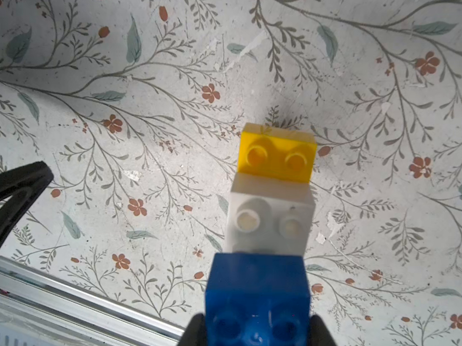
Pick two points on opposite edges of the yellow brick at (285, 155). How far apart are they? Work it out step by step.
Real size ≈ 3.2 cm
Edge pixels: (239, 147), (314, 160)
Size in the image = sqrt((314 - 239)^2 + (160 - 147)^2) = 76 px
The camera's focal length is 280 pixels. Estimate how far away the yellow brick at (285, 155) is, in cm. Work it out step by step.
Distance = focal length * real size / size in the image = 280 * 3.2 / 76 = 11.8 cm
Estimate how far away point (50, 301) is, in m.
0.312
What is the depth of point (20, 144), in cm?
25.3
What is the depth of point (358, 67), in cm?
21.2
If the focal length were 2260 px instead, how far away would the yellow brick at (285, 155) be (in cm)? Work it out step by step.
Distance = focal length * real size / size in the image = 2260 * 3.2 / 76 = 95.2 cm
